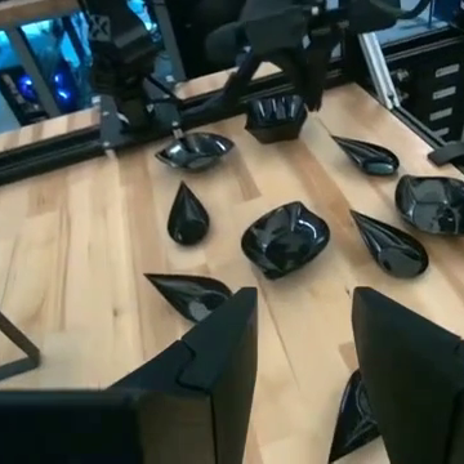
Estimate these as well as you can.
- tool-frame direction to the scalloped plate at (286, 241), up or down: down
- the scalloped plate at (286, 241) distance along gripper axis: 0.295 meters
